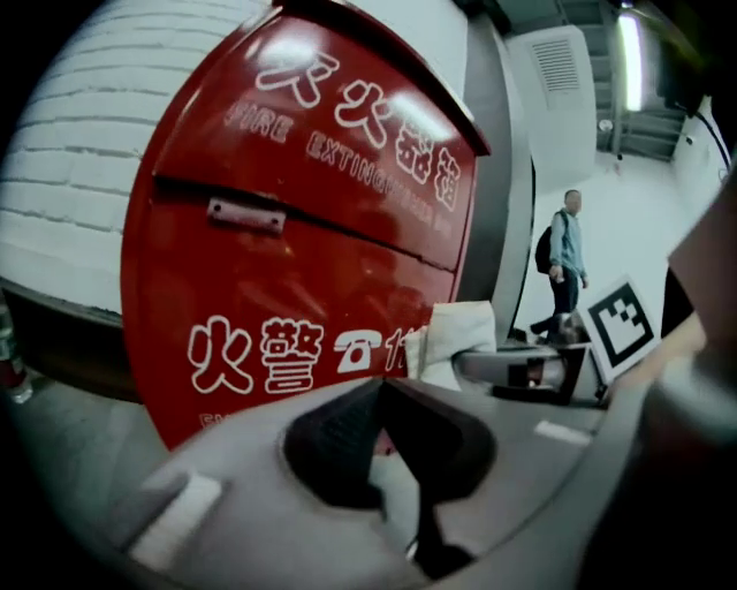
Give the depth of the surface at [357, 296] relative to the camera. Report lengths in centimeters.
13.9 centimeters
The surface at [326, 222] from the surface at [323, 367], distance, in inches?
4.4 inches
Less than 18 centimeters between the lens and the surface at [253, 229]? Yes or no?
yes
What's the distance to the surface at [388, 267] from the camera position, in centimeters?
15.3 centimeters
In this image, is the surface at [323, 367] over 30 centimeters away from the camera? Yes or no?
no
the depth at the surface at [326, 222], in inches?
4.4 inches
